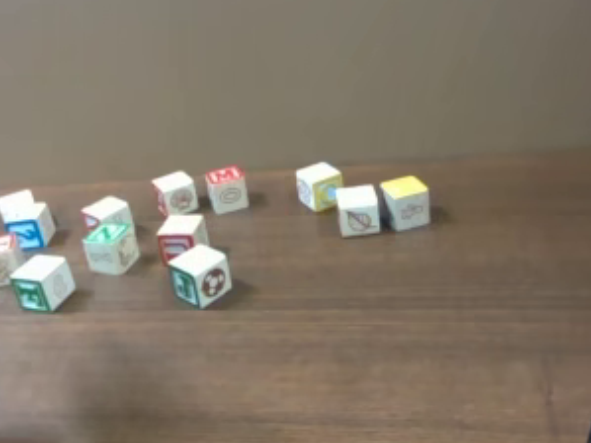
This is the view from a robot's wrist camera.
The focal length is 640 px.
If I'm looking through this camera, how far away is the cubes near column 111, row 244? Somewhere near 49.1 centimeters.
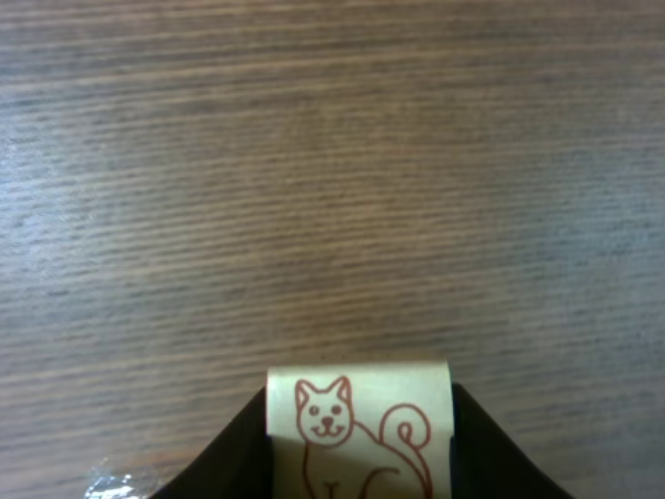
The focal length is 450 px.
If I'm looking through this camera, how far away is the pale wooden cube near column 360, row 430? Somewhere near 7.6 centimeters.
